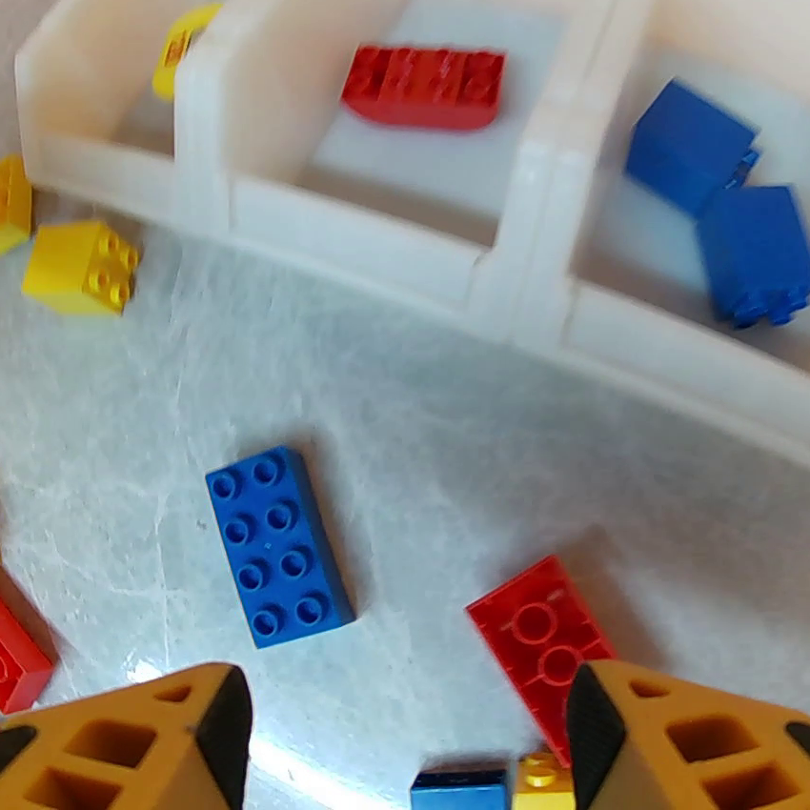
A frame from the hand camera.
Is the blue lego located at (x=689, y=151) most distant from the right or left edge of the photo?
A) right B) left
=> B)
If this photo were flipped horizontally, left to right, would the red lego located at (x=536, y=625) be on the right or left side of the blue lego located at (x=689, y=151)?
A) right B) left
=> A)
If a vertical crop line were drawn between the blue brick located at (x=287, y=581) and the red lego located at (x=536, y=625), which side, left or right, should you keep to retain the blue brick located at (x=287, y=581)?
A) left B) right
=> A)
